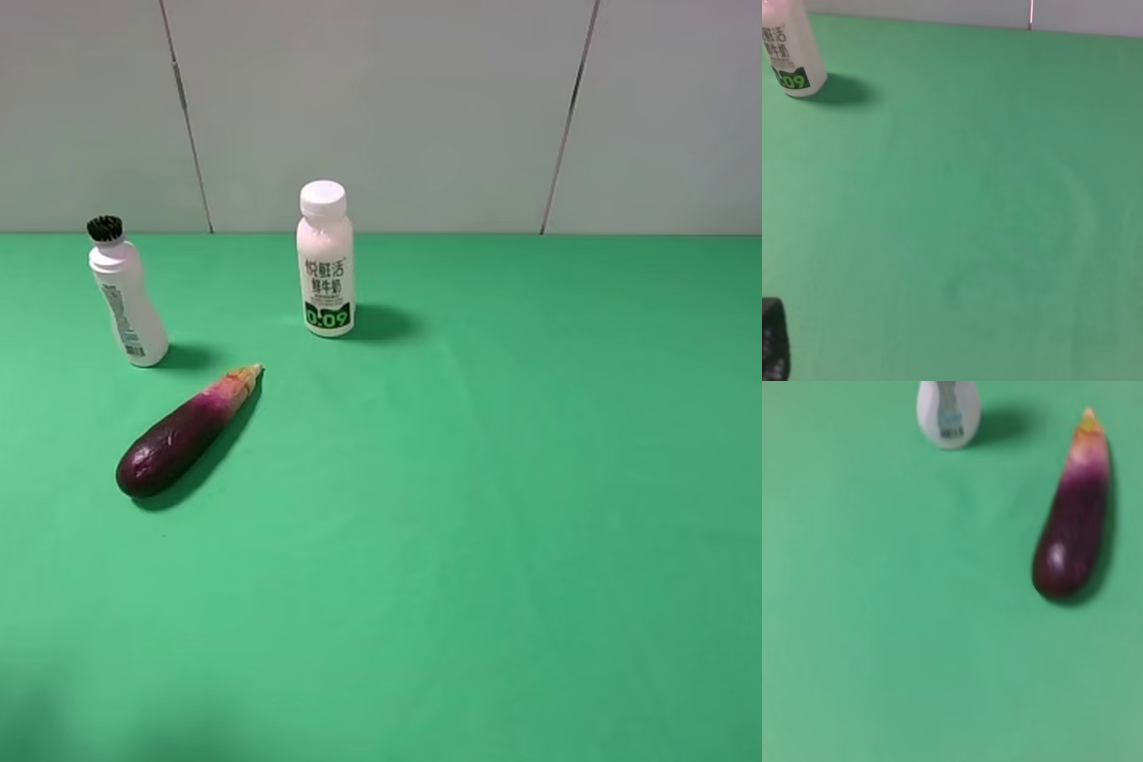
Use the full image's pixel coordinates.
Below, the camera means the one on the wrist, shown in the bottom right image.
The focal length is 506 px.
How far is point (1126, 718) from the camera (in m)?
0.329
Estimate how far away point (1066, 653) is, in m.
0.347
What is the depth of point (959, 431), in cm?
39.0
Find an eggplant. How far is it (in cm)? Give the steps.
Location: (1073, 520)
Opposite edges: (1053, 497), (1104, 514)
Apparent span = sqrt((1104 - 1053)^2 + (514 - 497)^2) = 54 px
Actual span ≈ 3.6 cm
Depth = focal length * actual span / apparent span = 506 * 3.6 / 54 = 33.7 cm
